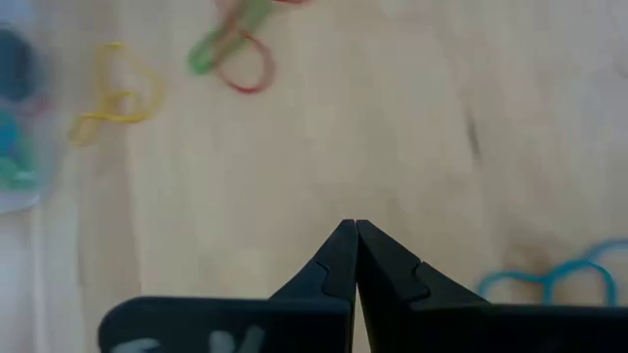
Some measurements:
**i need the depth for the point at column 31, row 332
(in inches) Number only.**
9.1

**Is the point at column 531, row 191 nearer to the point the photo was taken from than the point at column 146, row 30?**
Yes

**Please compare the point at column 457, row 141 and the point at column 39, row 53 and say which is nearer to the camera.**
point at column 457, row 141

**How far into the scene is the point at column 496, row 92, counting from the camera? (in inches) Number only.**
7.4

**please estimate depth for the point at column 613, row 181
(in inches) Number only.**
6.8

